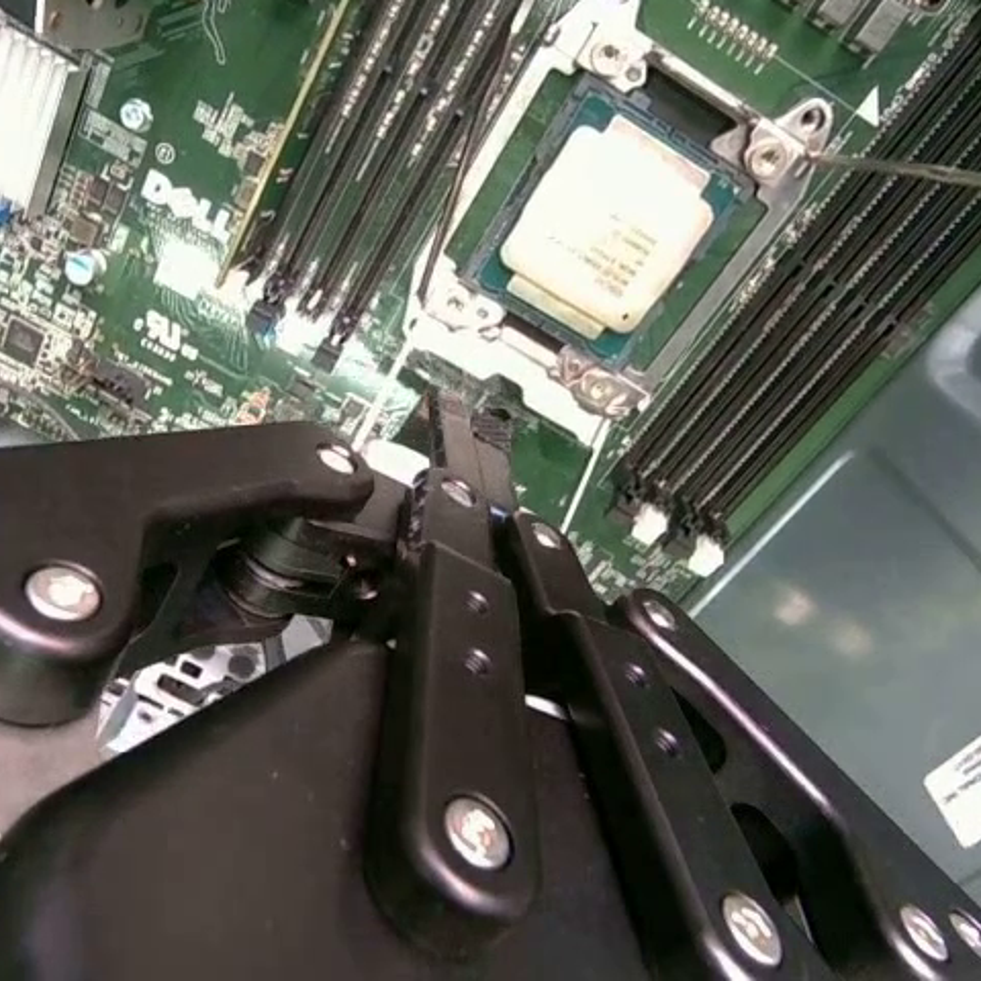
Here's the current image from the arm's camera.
For the cpu, is its width over 10 centimetres? Return a boolean.
Answer: False
I'd like the distance from the camera to the cpu. [cm] No need to be exact. Tell me briefly.
Answer: The depth is 20 centimetres.
